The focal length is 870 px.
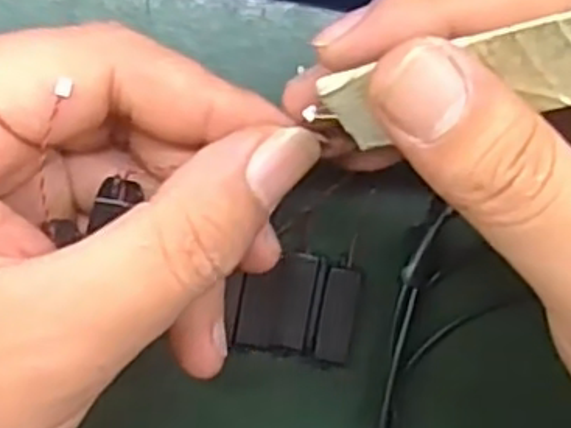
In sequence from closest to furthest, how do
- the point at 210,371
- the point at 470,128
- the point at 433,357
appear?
the point at 470,128 → the point at 210,371 → the point at 433,357

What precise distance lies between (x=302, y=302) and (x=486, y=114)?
10.5cm

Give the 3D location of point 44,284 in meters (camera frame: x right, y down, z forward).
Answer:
(-0.046, 0.013, 0.171)

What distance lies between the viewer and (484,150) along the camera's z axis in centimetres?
15.5

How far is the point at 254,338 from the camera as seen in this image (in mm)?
245

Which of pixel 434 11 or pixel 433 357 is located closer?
pixel 434 11

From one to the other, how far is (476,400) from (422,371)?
0.065 ft

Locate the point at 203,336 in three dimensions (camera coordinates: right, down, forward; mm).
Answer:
(-19, 29, 207)

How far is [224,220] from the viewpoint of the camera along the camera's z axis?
0.18 m

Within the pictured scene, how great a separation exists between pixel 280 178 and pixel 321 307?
0.230 feet

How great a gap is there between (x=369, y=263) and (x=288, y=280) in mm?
26

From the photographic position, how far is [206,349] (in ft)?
0.68

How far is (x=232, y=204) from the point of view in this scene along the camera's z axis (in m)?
0.18

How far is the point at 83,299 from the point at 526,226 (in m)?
0.09

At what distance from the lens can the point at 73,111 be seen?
0.572ft

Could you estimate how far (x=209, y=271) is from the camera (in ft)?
0.58

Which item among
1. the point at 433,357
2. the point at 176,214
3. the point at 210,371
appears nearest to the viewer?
the point at 176,214

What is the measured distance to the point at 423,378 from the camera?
0.26 m

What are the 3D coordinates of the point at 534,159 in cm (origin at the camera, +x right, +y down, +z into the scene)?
(4.6, -1.0, 15.6)

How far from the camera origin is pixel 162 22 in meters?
0.24

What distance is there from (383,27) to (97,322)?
0.08m

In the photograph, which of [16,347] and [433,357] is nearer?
[16,347]
